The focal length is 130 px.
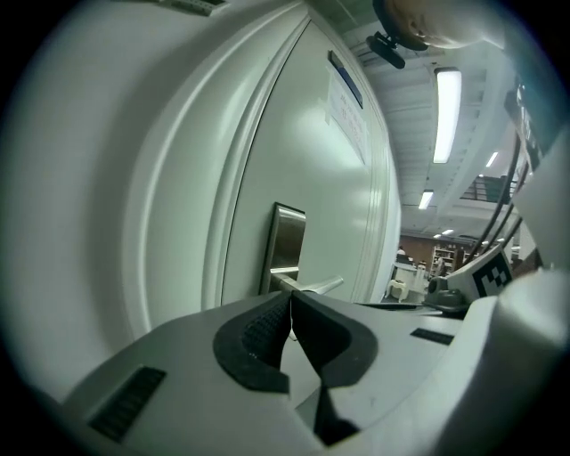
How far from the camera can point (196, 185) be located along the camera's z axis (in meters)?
0.11

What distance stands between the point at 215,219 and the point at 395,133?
216.4cm

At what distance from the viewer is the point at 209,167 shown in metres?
0.12

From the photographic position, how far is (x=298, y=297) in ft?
0.31

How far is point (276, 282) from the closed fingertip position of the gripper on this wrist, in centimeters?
9.8

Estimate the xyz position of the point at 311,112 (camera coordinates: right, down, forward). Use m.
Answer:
(0.052, -0.246, 0.240)

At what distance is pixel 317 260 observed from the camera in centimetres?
30.2

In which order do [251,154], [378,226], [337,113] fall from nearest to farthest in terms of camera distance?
[251,154] < [337,113] < [378,226]

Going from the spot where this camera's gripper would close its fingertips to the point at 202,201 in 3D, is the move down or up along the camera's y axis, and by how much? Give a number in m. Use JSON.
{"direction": "up", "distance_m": 0.077}

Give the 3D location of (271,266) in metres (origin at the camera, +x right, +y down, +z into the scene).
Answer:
(-0.024, 0.062, 0.195)

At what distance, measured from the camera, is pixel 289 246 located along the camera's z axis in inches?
8.60

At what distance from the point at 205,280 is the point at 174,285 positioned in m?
0.04

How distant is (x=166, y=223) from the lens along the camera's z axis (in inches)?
3.71

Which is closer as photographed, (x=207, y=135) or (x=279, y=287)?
(x=207, y=135)

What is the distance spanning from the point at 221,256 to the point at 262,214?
8.0cm

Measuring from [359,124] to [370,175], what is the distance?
23.2cm

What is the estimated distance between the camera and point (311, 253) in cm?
28.1

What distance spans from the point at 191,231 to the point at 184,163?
0.07 metres

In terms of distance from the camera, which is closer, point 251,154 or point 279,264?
point 251,154

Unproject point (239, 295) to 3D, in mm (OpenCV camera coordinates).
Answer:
(-69, 101, 174)

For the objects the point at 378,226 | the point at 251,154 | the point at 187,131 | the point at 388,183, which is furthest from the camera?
the point at 388,183

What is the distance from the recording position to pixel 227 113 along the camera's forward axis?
0.12 m

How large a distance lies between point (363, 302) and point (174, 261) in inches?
40.74

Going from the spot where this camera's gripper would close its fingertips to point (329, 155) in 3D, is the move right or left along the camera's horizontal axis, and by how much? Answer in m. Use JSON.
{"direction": "right", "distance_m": 0.092}

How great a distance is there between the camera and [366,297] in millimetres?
776

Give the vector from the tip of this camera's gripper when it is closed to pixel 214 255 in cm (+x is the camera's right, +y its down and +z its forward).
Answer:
(-9.3, -1.8, 3.4)

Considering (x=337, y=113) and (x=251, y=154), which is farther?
(x=337, y=113)
